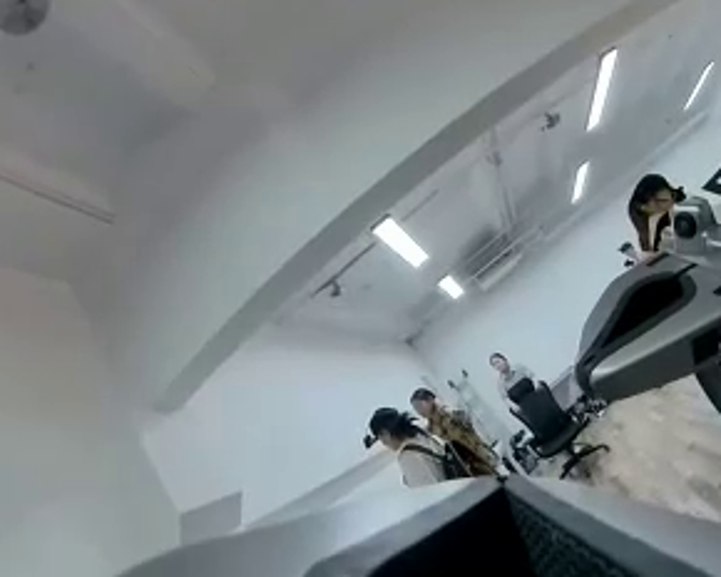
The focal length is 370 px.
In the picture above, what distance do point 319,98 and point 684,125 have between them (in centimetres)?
610.1

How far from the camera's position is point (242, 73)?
6.146 ft

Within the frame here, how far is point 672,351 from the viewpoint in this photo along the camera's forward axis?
0.147 m

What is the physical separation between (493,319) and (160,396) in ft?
14.976

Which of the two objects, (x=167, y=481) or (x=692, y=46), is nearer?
(x=167, y=481)

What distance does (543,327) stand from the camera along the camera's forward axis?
4.924 metres

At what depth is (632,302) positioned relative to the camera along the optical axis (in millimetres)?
197

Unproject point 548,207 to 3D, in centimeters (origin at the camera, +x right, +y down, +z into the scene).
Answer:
(262.8, -121.6, 487.8)

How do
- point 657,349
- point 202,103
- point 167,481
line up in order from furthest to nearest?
point 202,103
point 167,481
point 657,349

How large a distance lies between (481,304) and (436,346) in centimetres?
95.1

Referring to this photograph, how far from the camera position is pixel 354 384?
403.7 centimetres

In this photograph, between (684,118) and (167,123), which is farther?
(684,118)

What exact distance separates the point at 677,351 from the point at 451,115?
1447 mm

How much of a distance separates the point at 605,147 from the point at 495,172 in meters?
1.951

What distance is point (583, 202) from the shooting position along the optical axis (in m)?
5.001

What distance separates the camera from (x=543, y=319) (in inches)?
194.62

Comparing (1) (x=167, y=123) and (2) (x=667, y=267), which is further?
(1) (x=167, y=123)

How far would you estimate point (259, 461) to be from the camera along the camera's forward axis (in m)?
2.326

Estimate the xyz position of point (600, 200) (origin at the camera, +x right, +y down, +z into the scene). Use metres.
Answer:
(3.610, -1.449, 4.919)

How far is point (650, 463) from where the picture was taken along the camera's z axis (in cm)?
206.3

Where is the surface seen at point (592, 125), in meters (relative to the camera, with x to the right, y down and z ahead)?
(2.435, -1.884, 3.418)

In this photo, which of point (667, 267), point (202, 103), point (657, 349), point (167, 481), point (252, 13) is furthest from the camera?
point (202, 103)

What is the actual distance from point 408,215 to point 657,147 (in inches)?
176.06
